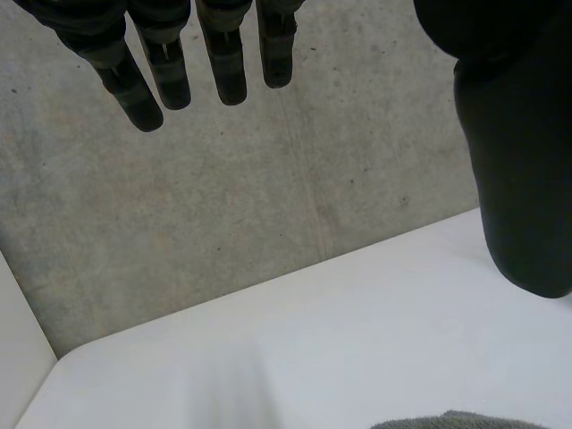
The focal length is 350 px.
What is the distance between the camera and the point at x=298, y=271?
Answer: Depth: 752mm.
From this vantage point, how far off is the point at x=256, y=254?
Answer: Roughly 732mm.
How far is the point at x=129, y=353 located from the point at x=185, y=41?
Answer: About 558mm.
Checking: how far is the point at x=129, y=353 from my camera right now?
Answer: Depth: 611mm.
Estimate depth: the point at x=434, y=155.
Answer: Around 781mm.
